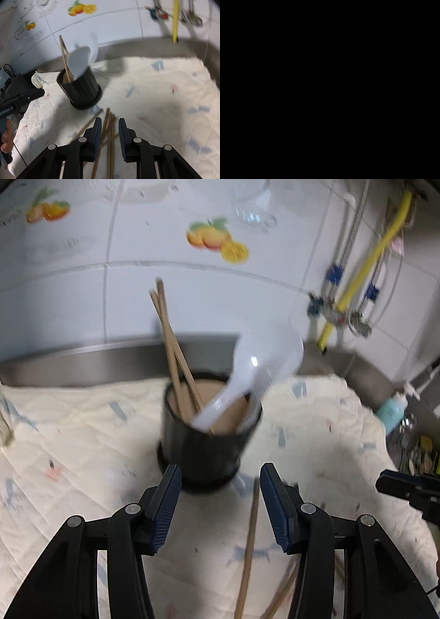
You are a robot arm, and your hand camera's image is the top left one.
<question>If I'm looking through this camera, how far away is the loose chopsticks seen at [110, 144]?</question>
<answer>0.206 meters</answer>
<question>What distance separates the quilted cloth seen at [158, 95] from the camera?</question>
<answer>0.269 meters</answer>
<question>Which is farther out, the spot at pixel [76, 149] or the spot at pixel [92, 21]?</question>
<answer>The spot at pixel [92, 21]</answer>
